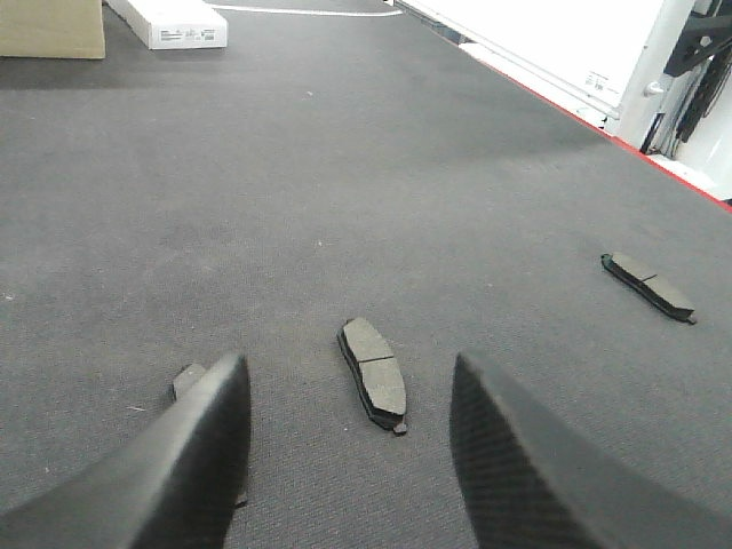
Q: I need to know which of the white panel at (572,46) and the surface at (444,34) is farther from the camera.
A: the surface at (444,34)
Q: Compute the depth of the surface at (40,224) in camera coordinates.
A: 543mm
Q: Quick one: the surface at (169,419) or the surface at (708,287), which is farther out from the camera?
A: the surface at (708,287)
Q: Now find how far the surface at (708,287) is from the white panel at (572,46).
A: 601mm
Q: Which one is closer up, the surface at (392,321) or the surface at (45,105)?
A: the surface at (392,321)
